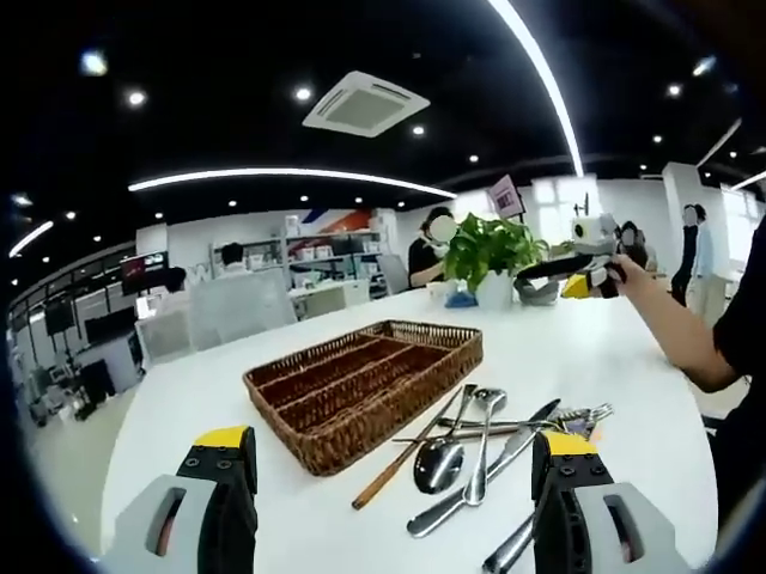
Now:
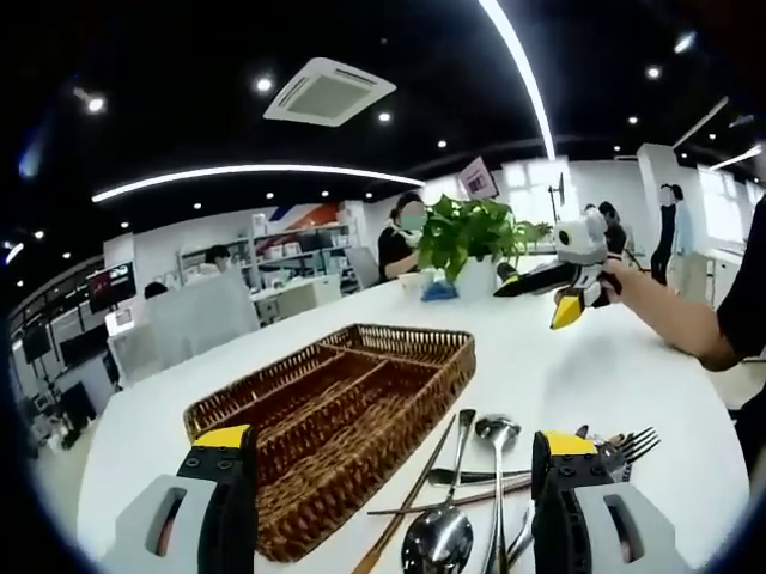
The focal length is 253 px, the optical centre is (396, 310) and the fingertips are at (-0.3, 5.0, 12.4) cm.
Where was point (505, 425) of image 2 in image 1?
[499, 394]
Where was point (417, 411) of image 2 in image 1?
[432, 376]
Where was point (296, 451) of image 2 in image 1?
[339, 402]
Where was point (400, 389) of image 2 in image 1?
[422, 367]
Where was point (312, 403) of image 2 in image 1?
[352, 372]
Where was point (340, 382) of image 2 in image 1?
[375, 360]
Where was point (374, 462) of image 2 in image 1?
[399, 409]
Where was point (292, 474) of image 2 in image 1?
[335, 418]
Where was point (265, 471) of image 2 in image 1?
[313, 415]
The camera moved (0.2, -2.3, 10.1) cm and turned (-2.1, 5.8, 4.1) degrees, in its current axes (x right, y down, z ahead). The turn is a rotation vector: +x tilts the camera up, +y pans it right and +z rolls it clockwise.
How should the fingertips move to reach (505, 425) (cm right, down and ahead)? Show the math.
In image 1: (499, 394)
Lens distortion: too large to triangulate
Depth ≈ 20.1 cm
Right of the camera ≈ 10.1 cm
Down from the camera ≈ 10.7 cm
Offset = (right, down, depth) - fingertips = (10.1, 10.7, 20.1) - (-0.3, 5.0, 12.4) = (10.4, 5.7, 7.7) cm
If I closed now, would that point be between the fingertips? no
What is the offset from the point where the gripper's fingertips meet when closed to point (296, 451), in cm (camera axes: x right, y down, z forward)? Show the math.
In image 1: (339, 402)
Lens distortion: too large to triangulate
Depth ≈ 20.5 cm
Right of the camera ≈ -9.8 cm
Down from the camera ≈ 13.8 cm
Offset = (right, down, depth) - fingertips = (-9.8, 13.8, 20.5) - (-0.3, 5.0, 12.4) = (-9.5, 8.8, 8.1) cm
If I closed now, would that point be between the fingertips? no
